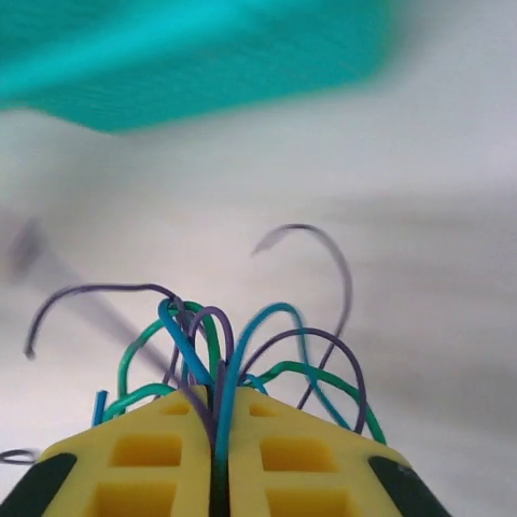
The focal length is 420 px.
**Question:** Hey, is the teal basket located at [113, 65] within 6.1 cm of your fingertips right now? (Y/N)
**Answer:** N

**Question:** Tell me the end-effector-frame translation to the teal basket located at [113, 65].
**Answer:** left: 4.1 cm, up: 6.6 cm, forward: 10.6 cm

